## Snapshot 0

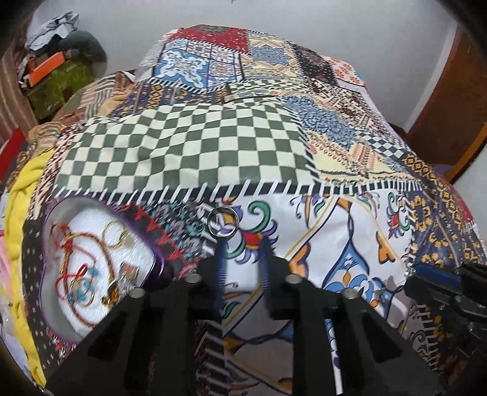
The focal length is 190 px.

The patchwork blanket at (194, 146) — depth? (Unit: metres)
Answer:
0.143 m.
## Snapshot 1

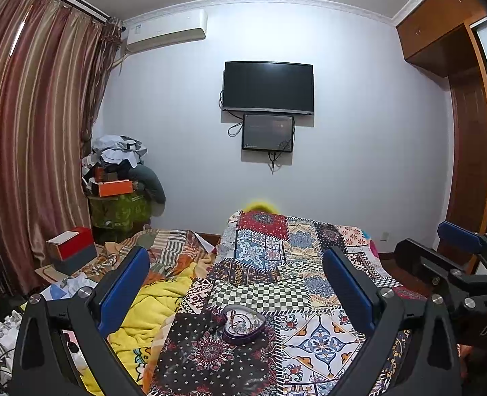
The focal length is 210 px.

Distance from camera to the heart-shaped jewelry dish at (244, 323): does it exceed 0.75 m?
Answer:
No.
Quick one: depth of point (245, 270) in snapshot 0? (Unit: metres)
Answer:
0.114 m.
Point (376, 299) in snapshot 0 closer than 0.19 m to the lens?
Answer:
Yes.
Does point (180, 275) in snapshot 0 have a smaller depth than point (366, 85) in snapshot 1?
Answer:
Yes.
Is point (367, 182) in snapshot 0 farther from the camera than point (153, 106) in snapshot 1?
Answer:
No.
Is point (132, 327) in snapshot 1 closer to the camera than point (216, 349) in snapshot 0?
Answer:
No.
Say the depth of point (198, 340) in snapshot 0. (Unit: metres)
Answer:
0.085 m.
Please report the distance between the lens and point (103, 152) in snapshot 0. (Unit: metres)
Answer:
0.136 m.
